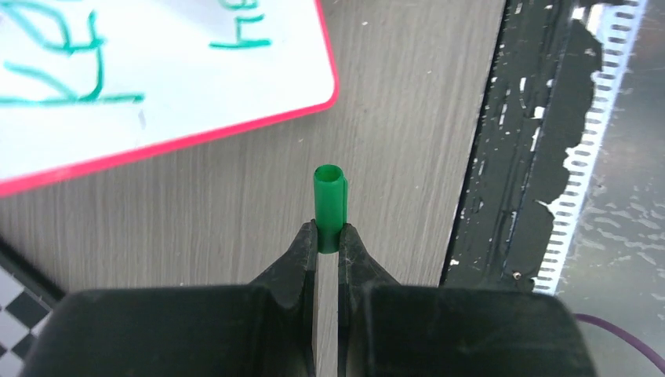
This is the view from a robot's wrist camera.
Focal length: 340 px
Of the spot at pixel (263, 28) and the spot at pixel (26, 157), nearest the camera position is the spot at pixel (26, 157).
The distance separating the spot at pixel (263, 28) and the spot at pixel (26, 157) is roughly 16.9 cm.
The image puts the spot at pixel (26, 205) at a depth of 35.6 cm.
